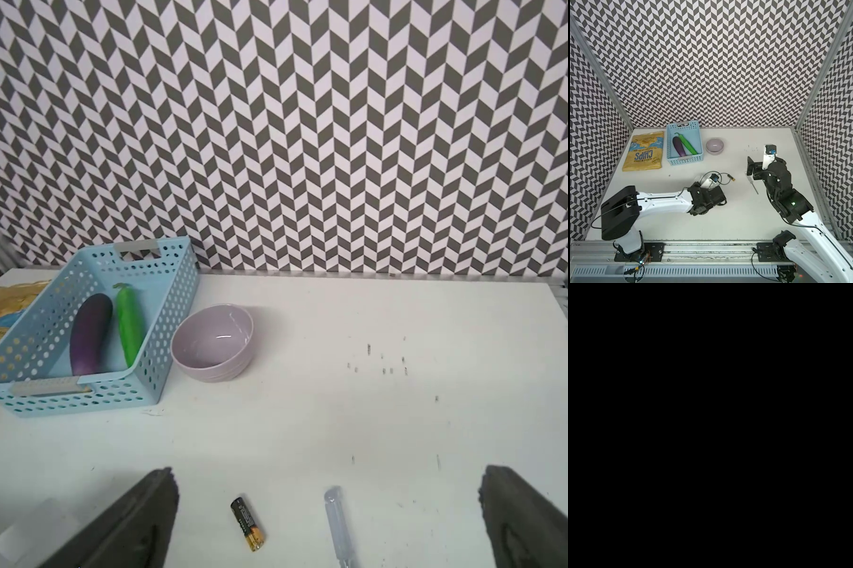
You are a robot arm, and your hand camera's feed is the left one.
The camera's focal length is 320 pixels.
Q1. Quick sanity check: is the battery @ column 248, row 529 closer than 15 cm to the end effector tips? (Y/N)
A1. N.

